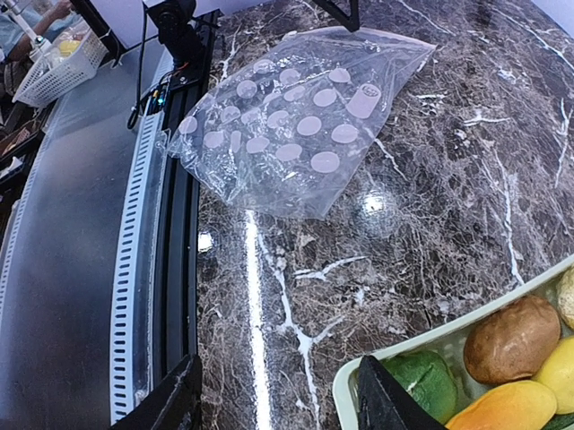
Sideways move to line up with the brown potato at pixel (508, 345), please. Reply in plain English.
=> From here, 17.0 centimeters right.
how far in front of the tool tip is the brown potato at pixel (508, 345), along the approach
Reply in plain English.
=> About 5.0 centimeters along the axis.
In the wrist-mounted camera's picture, how far above or below the tool's aim does the brown potato at pixel (508, 345) appear? Reply in plain English.
=> That's 7.2 centimeters down, gripper frame.
